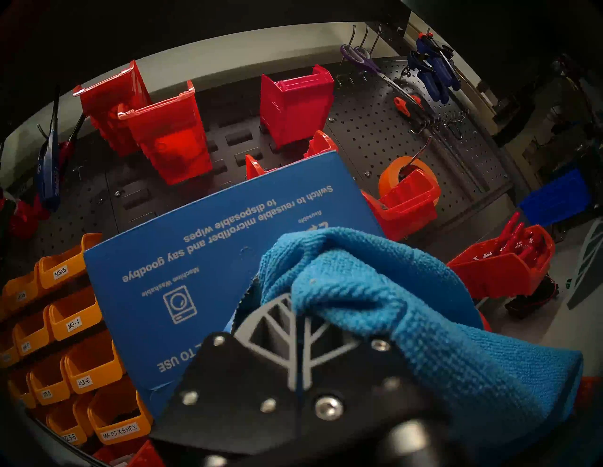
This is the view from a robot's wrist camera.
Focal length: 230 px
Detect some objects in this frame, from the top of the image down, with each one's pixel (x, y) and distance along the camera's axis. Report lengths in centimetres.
1. purple scissors: [359, 56]; 45.3 cm
2. red plastic bin: [100, 101]; 26.8 cm
3. red plastic bin: [291, 110]; 36.0 cm
4. red plastic bin: [170, 132]; 27.9 cm
5. red plastic bin: [320, 143]; 28.9 cm
6. red plastic bin: [408, 207]; 27.2 cm
7. red plastic bin: [506, 274]; 28.4 cm
8. blue cardboard box: [174, 279]; 12.5 cm
9. yellow plastic bin: [117, 413]; 25.7 cm

